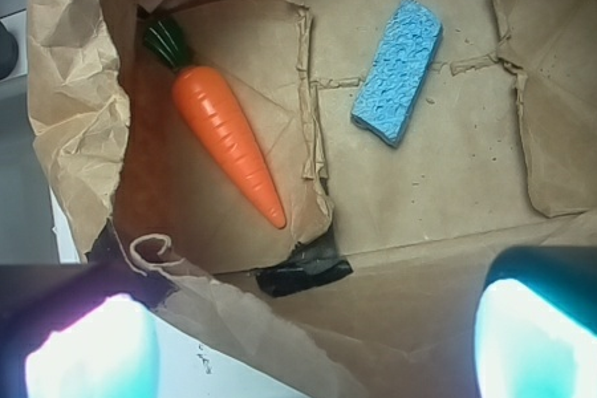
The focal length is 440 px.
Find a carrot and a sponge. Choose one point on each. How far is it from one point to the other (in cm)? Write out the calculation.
Carrot: pixel (207, 105), depth ≈ 22.5 cm
Sponge: pixel (411, 39), depth ≈ 21.3 cm
Gap across the image ≈ 10.7 cm
Depth gap = 22.5 − 21.3 = 1.2 cm
Total distance = √(gap across the image² + depth gap²) = √(10.7² + 1.2²) = 10.8 cm
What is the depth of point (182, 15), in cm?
24.7
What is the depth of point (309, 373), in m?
0.11
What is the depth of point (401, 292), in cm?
20.2
